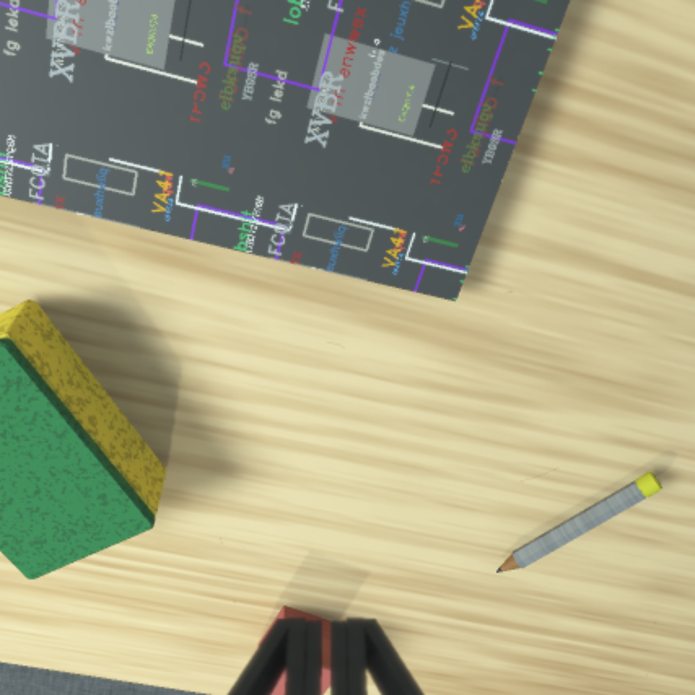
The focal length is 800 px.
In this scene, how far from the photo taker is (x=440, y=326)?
332 mm

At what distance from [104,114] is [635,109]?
18.9 cm

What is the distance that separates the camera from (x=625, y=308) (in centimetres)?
33.3

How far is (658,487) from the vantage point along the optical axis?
36.8cm

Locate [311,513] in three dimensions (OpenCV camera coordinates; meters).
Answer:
(-0.017, 0.079, 0.378)

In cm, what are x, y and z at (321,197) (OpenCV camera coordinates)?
(-1.0, -5.4, 29.1)

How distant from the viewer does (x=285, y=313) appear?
326 millimetres

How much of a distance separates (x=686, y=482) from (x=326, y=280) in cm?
20.1

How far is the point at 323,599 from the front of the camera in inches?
15.98

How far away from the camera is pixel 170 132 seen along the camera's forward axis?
277mm

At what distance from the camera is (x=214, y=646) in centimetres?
41.9

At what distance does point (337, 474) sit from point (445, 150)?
0.517 feet

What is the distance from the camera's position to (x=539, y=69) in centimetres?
27.3
